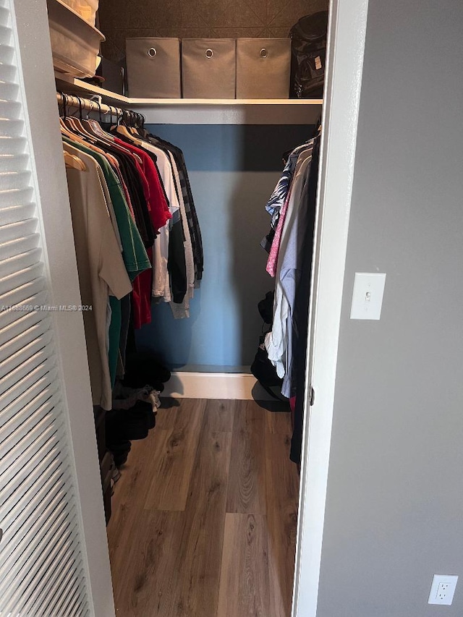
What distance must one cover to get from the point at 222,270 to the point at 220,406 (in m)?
0.86

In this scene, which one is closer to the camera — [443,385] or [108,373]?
[443,385]

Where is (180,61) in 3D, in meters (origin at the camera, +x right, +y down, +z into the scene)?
(-0.24, -1.18, 2.13)

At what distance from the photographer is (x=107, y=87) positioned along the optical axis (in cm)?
200

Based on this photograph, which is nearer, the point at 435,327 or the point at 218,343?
the point at 435,327

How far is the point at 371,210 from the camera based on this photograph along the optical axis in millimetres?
951

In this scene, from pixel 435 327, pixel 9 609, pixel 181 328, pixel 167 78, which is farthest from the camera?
pixel 181 328

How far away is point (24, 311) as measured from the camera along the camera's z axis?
88 centimetres

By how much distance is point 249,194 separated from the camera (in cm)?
251

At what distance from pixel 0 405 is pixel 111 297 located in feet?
2.66

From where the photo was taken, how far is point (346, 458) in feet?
3.81

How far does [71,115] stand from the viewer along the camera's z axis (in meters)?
1.82

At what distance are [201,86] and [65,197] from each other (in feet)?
4.70

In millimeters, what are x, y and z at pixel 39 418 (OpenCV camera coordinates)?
(-410, 235, 955)

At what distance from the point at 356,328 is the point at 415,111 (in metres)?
0.47

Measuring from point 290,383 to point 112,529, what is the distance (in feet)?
3.36

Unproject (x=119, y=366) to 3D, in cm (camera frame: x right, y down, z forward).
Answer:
(-45, 23, 179)

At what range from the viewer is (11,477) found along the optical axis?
854 mm

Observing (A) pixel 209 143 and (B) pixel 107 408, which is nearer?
(B) pixel 107 408

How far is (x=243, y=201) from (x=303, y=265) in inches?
48.7

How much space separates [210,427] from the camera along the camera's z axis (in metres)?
2.60

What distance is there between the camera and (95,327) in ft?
5.07

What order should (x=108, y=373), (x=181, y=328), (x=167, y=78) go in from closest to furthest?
(x=108, y=373)
(x=167, y=78)
(x=181, y=328)
